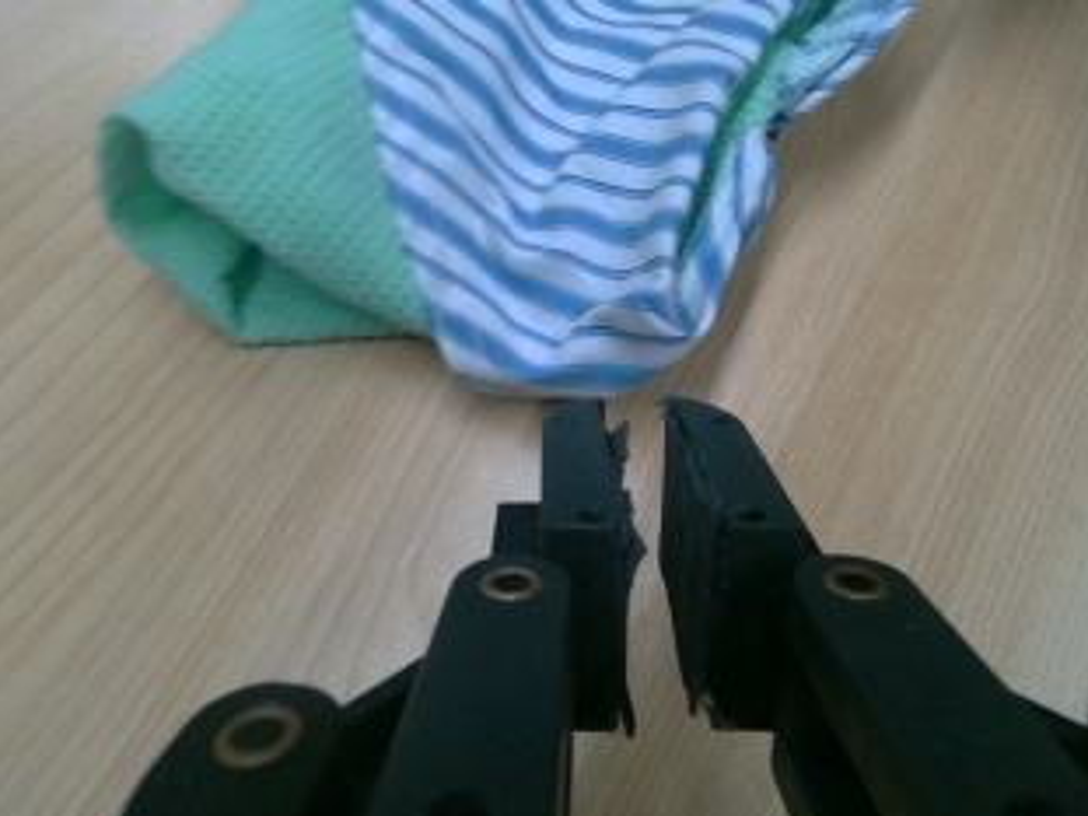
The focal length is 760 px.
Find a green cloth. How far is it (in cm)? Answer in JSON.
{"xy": [239, 166], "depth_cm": 13.4}
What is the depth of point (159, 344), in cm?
15.5
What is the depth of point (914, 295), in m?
0.159
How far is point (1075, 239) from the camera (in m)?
0.164
